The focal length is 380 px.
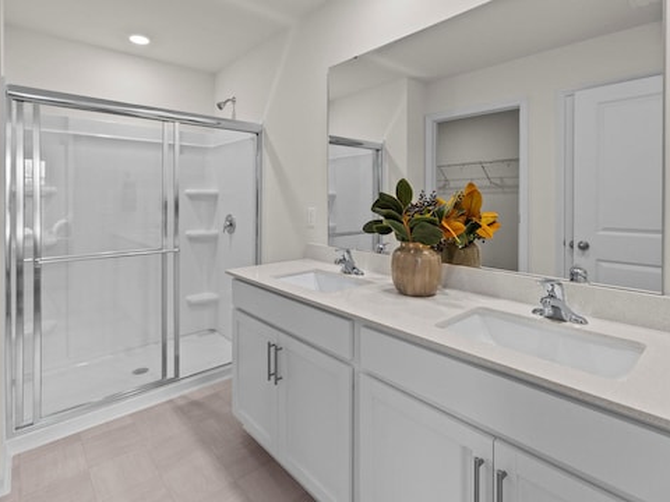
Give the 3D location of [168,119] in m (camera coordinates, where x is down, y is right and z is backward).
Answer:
(-0.80, -1.01, -2.24)

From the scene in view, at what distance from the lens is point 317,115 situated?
2.25 m

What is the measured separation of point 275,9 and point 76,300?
222 cm

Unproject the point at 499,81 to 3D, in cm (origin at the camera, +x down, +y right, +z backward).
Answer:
(-63, 61, -146)

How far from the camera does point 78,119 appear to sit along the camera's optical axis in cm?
219

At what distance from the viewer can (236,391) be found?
186 centimetres

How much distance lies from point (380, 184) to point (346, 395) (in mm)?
1025

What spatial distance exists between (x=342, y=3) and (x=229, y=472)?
7.95ft

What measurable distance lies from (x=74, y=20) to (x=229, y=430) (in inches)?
106

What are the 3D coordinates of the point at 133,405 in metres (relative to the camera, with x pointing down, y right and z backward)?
(0.91, -1.19, -2.17)

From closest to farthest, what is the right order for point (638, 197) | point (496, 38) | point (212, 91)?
point (638, 197)
point (496, 38)
point (212, 91)

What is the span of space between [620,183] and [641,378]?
0.66 m

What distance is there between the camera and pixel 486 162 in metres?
1.50

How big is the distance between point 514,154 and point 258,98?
1967 mm

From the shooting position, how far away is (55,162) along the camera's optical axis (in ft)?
6.81

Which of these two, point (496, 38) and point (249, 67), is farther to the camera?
point (249, 67)

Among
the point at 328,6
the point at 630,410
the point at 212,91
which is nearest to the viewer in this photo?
the point at 630,410

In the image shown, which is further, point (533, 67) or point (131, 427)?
point (131, 427)

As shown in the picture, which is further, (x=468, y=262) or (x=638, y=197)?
(x=468, y=262)

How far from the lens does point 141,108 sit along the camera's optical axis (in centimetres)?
209

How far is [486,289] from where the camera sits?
4.92 ft

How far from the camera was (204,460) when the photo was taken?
1743 mm

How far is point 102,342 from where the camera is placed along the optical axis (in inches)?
96.9
